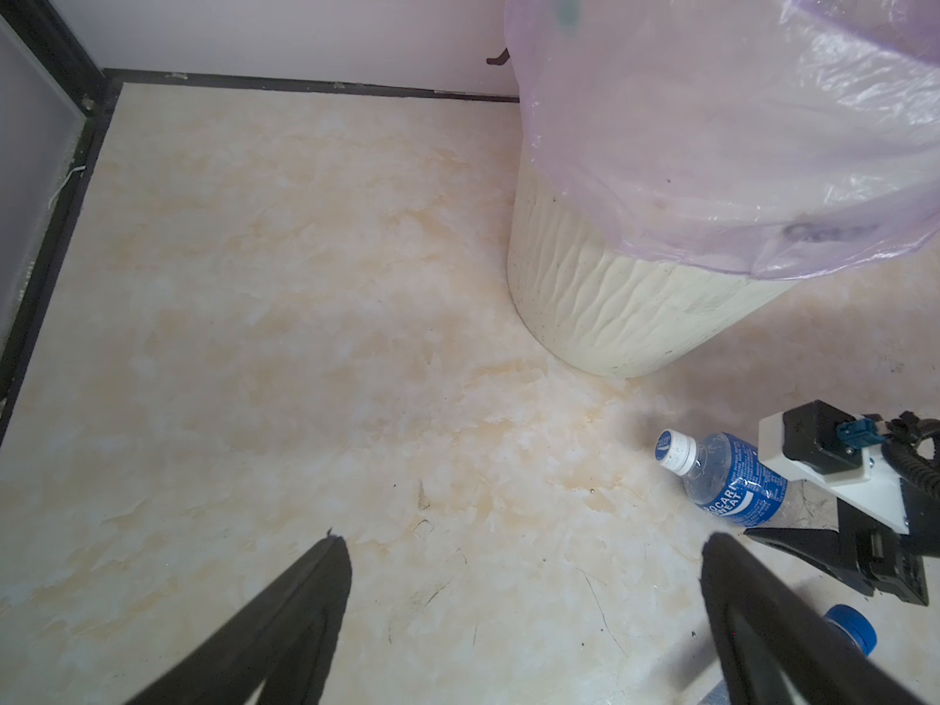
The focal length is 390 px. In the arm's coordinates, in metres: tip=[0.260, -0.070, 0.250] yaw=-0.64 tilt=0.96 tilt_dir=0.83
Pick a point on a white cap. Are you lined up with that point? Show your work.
White cap: at (674, 444)
Spot straight below the gripper: (471, 562)
Offset right in the picture: about 0.162 m
Offset up in the picture: about 0.079 m
Picture right, in the arm's axes = (cos(yaw), sin(yaw)) = (cos(-0.64), sin(-0.64)) = (0.802, -0.597)
Picture up, in the arm's axes = (-sin(yaw), cos(yaw)) = (0.597, 0.802)
Move = offset right * picture right + offset up * picture up = 0.162 * (0.802, -0.597) + 0.079 * (0.597, 0.802) = (0.177, -0.033) m
Target = tip + move = (0.260, -0.070) + (0.177, -0.033) = (0.437, -0.103) m
Distance to move = sqrt(0.177^2 + (-0.033)^2) = 0.180 m
Lined up (within 0.02 m)? 0.180 >= 0.02, so no
